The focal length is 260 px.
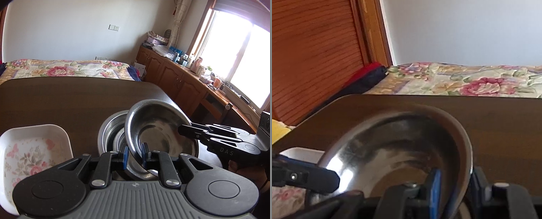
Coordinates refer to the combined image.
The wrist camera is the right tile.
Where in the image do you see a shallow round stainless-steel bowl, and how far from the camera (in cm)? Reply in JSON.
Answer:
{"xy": [397, 152], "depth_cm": 19.7}

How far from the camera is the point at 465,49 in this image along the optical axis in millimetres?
2302

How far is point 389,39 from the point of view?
8.749ft

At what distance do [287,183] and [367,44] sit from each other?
57.55 inches

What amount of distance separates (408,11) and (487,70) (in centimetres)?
130.4

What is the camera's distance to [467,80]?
4.469 feet

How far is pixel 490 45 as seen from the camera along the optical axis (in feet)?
7.099

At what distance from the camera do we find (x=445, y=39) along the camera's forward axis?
2355 millimetres

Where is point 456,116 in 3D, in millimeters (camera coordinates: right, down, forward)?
(87, 12, 464)

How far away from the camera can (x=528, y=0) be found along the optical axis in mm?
1817

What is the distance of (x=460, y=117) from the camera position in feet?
1.498

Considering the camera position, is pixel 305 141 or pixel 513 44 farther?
pixel 513 44

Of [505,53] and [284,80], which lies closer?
[284,80]

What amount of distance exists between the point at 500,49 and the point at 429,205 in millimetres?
2254

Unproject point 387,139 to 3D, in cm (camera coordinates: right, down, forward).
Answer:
(-1.5, 2.3, 20.3)

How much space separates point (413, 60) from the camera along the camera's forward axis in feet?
8.653

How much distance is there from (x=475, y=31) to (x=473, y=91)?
1.159 metres

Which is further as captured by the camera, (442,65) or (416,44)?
(416,44)
